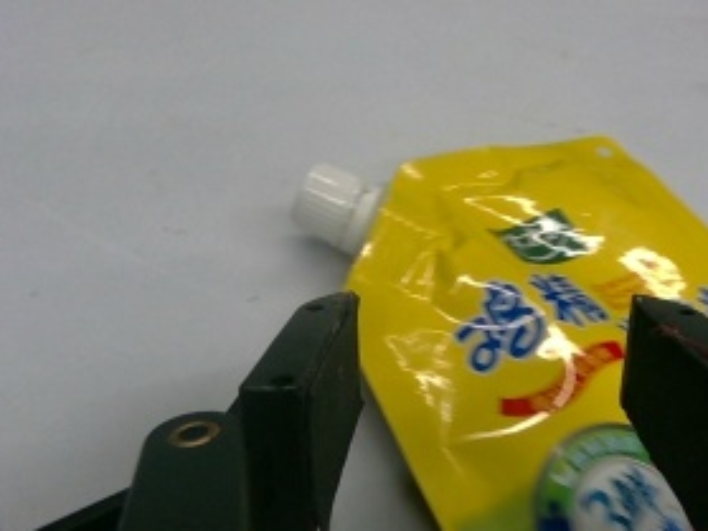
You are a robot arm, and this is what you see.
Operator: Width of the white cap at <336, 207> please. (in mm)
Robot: 21 millimetres.
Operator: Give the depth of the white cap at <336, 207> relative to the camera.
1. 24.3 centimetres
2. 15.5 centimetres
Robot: 2
